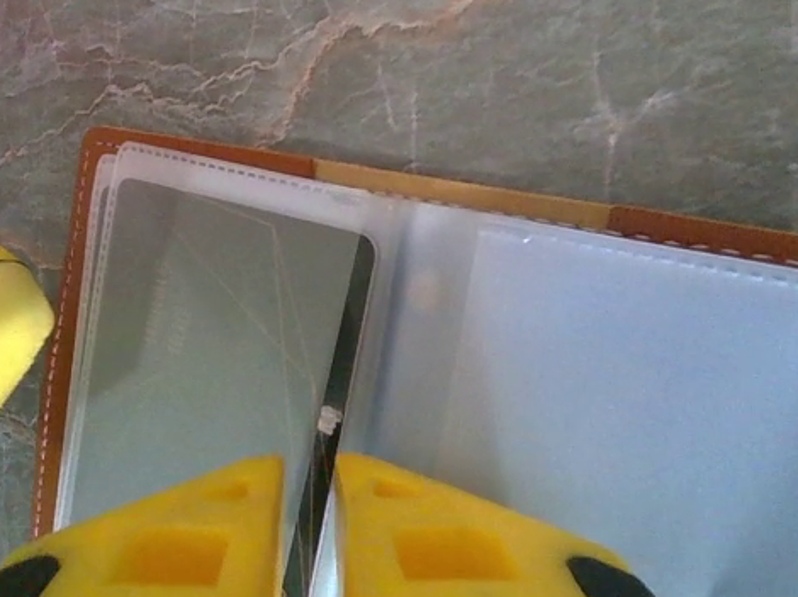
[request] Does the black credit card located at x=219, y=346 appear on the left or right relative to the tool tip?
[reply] Looks like left.
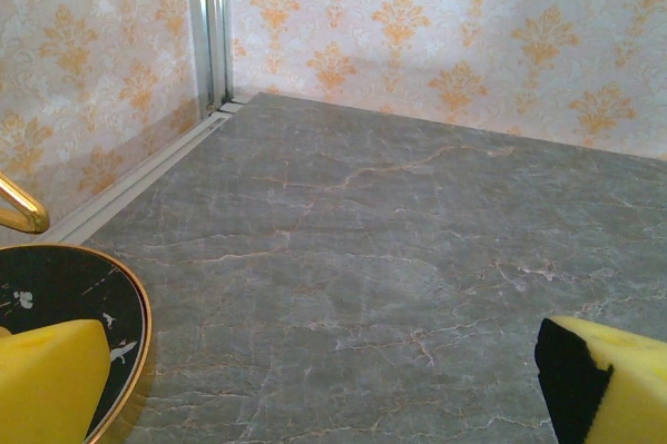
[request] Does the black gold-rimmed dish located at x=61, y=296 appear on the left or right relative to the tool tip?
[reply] Looks like left.
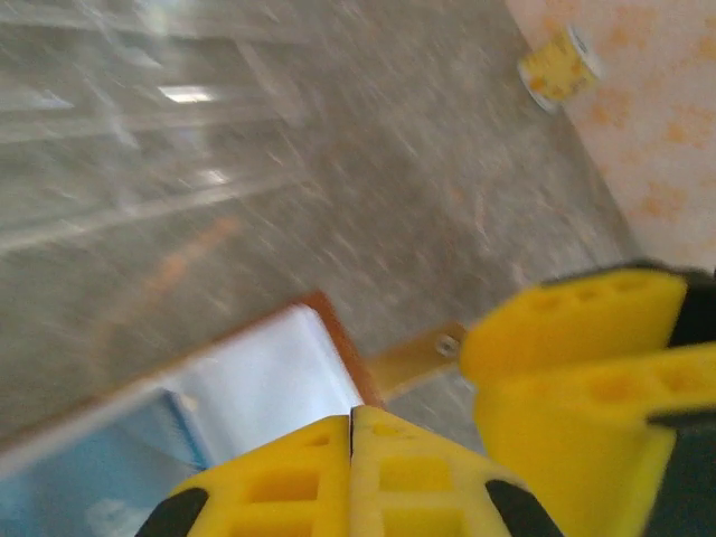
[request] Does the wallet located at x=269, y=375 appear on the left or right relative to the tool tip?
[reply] Looks like left.
